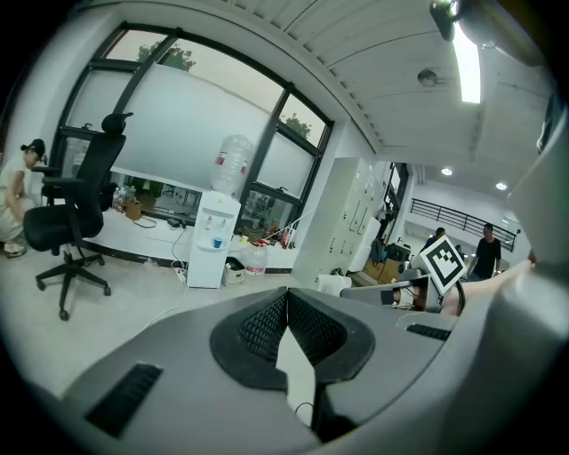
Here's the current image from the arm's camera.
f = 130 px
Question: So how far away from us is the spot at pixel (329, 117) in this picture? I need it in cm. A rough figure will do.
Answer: Roughly 189 cm from the viewpoint.

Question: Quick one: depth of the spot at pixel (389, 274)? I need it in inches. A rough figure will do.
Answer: Maybe 77 in.

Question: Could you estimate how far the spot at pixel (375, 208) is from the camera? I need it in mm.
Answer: 2087 mm.

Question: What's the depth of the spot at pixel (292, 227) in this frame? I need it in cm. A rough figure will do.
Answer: It's 210 cm away.

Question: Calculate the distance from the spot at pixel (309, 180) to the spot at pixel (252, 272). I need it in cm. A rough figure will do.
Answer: I get 158 cm.

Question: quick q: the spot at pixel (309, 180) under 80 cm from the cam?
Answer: no

